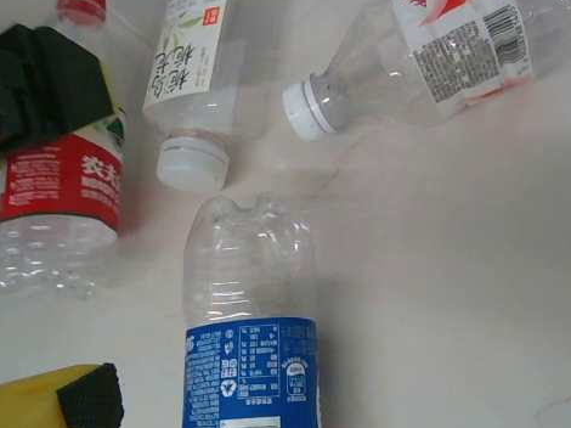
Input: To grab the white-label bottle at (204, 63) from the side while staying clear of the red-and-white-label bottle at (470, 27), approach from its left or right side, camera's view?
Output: Left.
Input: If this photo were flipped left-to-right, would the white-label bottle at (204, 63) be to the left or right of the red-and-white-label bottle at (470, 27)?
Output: Right.
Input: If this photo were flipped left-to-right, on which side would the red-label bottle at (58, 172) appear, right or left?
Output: Right.
